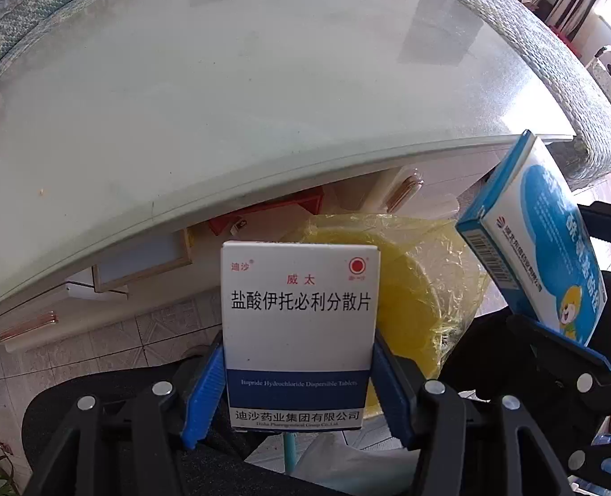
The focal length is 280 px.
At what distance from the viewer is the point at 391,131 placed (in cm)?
18.2

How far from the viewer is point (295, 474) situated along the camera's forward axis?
11.74 inches

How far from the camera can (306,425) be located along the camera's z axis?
10.2 centimetres

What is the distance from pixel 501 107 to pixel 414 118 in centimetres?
13.2

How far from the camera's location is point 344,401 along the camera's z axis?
0.103 metres

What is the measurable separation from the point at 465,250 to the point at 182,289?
0.496m

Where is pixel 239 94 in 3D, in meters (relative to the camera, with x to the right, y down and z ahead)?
(-0.049, -0.118, 0.183)

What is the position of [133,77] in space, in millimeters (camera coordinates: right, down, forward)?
(-164, -170, 190)

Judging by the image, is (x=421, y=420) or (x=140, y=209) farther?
(x=140, y=209)

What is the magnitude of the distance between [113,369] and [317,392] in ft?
2.375

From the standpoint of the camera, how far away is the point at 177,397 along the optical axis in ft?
0.222

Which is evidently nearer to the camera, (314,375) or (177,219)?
(314,375)

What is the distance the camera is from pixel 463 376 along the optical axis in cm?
38.0

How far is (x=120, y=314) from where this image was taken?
49.1cm

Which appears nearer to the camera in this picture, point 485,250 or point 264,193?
point 485,250

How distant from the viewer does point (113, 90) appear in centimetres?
18.6

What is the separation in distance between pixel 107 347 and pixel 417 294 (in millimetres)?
735

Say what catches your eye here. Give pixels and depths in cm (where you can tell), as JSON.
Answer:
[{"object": "yellow bag", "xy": [413, 295], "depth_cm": 33.2}, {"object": "white glass-topped table", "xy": [235, 98]}]
